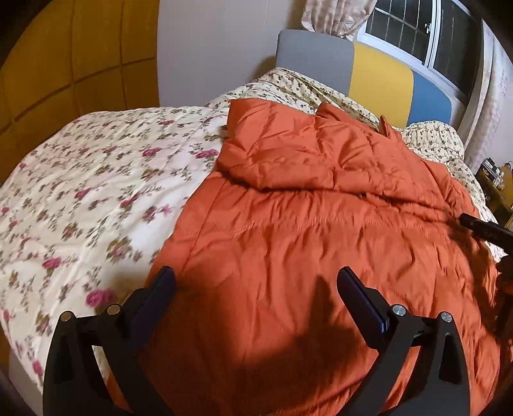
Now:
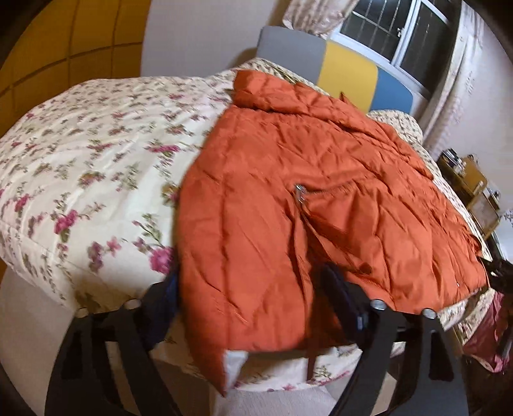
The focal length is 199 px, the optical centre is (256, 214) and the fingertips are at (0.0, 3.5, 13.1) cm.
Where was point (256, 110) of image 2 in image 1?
[245, 190]
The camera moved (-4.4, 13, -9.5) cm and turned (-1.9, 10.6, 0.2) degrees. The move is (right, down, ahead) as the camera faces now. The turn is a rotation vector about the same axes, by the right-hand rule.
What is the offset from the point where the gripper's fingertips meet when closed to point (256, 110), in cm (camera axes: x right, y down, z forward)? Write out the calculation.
Match in image 1: (245, 190)
Lens distortion: too large to triangulate
Depth by eye ≈ 26.7 cm
Right of the camera ≈ 0.0 cm
Down from the camera ≈ -15.5 cm
From the fingertips = (right, down, depth) - fingertips = (0.0, -15.5, 26.7) - (0.0, 3.5, 13.1) = (0.0, -19.0, 13.6) cm
Between the fingers? no
